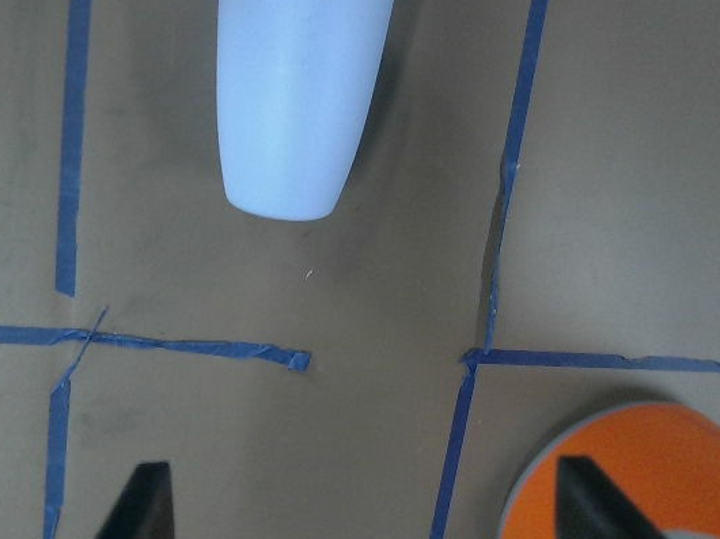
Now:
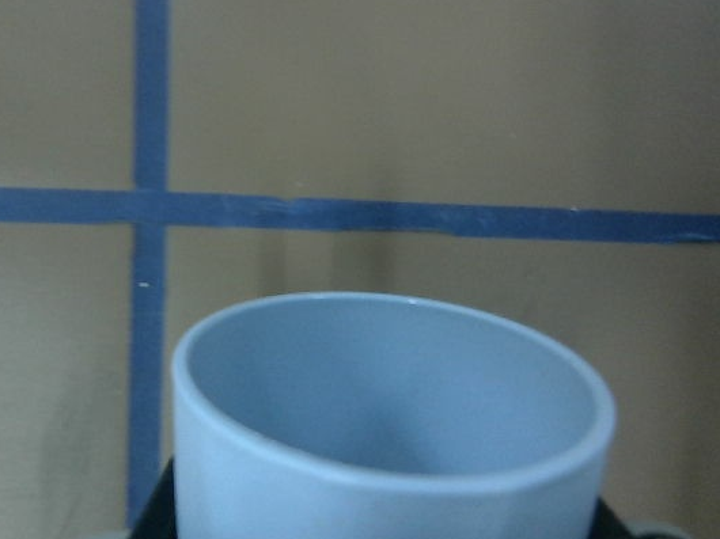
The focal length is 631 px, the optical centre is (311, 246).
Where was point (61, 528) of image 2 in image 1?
[25, 59]
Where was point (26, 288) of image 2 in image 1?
out of view
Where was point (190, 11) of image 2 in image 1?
out of view
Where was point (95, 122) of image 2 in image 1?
out of view
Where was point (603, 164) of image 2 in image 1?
out of view
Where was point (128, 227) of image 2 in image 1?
out of view
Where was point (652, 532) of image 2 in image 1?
on the gripper
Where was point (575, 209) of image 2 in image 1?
out of view
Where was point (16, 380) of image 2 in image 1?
out of view
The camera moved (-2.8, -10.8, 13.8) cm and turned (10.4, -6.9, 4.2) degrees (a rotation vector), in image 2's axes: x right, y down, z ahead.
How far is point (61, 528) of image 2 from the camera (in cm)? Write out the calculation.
In image 1: (25, 59)
Lens distortion: small
Corrected for the turn = (25, 59) rotated by (-10.4, 6.9, -4.2) degrees = (112, 201)
Shift in y = 201 - 528 = -327 px
Pixels from centre = 201 - 246 = -45 px
Depth = (focal length · move down - pixels from centre · move ahead) / shift = (631 · (-10.8) - (-45) · 13.8) / (-327) = (-6814.8 - (-621)) / (-327) = -6193.8 / (-327) = 18.9 cm
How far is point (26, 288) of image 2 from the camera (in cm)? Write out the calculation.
In image 1: out of view, so can't triangulate
Estimated depth ≈ 18.5 cm
